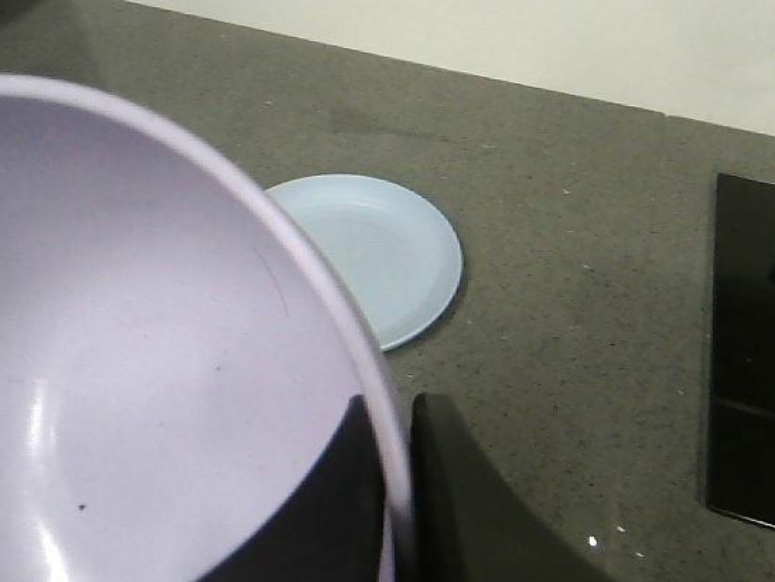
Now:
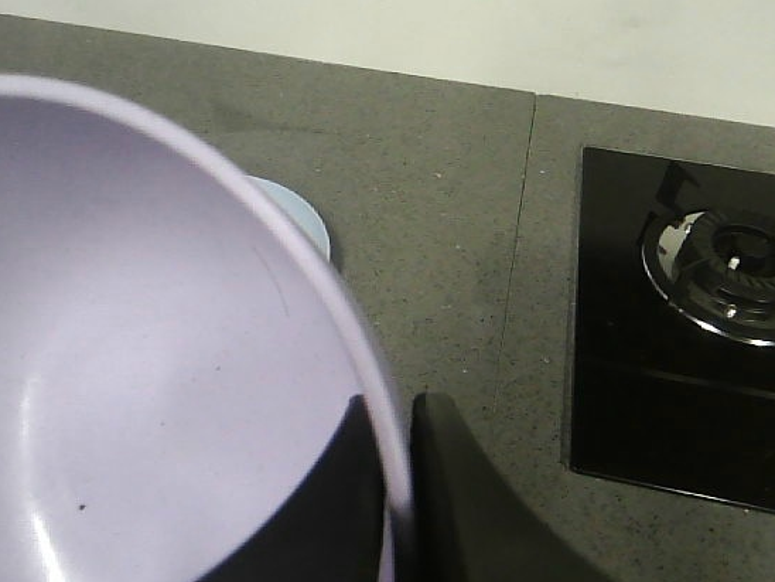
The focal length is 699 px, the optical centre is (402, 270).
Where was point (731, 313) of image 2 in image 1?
out of view
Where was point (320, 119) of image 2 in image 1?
[446, 127]
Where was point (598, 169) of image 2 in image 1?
[734, 197]
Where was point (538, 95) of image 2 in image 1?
[668, 116]
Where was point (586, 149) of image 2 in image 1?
[720, 175]
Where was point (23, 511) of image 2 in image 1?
moved
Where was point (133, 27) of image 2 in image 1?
[266, 25]
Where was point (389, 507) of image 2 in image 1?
on the gripper
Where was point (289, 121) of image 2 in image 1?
[415, 126]
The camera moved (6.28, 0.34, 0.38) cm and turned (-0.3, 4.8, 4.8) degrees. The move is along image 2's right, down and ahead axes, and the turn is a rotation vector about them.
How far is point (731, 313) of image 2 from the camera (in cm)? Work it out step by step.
In image 1: out of view, so can't triangulate
Depth by eye ≈ 59.9 cm
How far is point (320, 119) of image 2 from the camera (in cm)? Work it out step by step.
In image 1: (446, 127)
Lens distortion: small
With the camera's turn undone = (446, 127) rotated by (0.3, -4.8, -4.8) degrees = (375, 123)
Shift in x = 375 - 320 = 55 px
Pixels from centre = 375 - 402 = -27 px
Depth = (focal length × move right - pixels from centre × move ahead) / shift = (699 × 6.28 - (-27) × 0.38) / 55 = (4389.72 - (-10.26)) / 55 = 4399.98 / 55 = 80.0 cm
